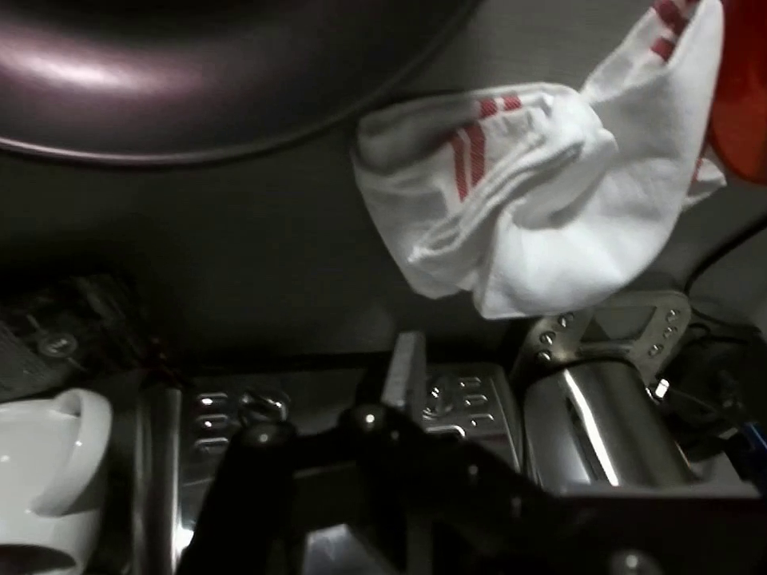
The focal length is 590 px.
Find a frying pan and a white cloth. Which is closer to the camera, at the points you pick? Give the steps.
Frying pan: pixel (131, 82), depth ≈ 25.3 cm
White cloth: pixel (529, 180), depth ≈ 32.5 cm
Compare the depths: 25.3 < 32.5
Closer: frying pan
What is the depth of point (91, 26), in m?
0.249
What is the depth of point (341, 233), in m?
0.373
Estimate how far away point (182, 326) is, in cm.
39.1
